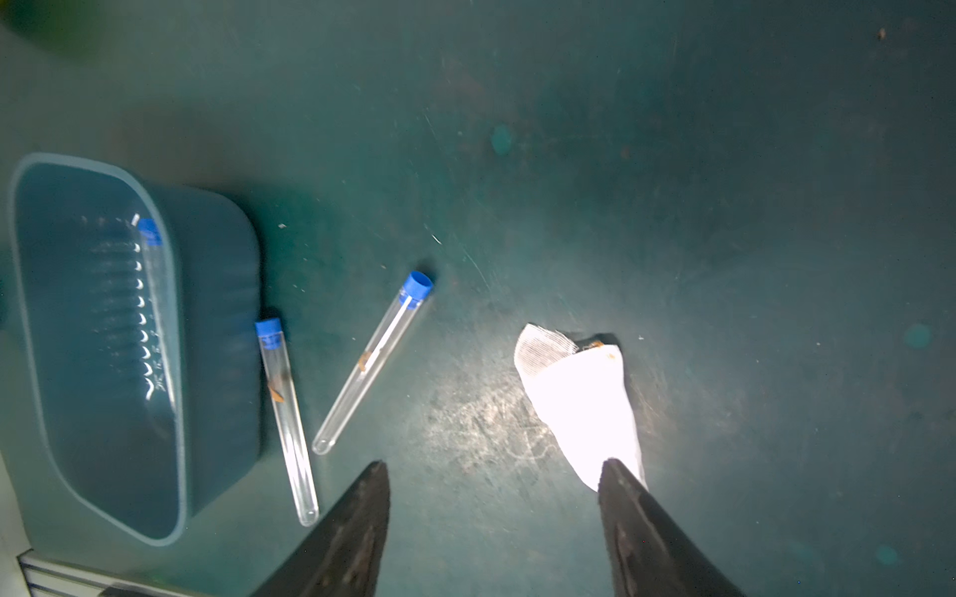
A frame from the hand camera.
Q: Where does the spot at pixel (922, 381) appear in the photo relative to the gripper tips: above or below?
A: above
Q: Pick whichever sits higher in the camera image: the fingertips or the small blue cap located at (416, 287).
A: the small blue cap located at (416, 287)
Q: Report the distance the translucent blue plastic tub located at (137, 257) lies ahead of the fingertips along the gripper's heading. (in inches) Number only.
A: 8.2
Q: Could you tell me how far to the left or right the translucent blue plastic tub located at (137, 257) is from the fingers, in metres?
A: 0.312 to the left
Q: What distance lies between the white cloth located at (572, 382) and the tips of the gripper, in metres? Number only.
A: 0.101
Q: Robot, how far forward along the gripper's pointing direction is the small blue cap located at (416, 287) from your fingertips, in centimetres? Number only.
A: 12.5
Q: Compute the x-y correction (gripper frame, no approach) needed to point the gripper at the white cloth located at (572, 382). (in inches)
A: 1.6 to the right; 1.5 down
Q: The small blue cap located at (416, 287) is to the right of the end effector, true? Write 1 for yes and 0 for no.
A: 0
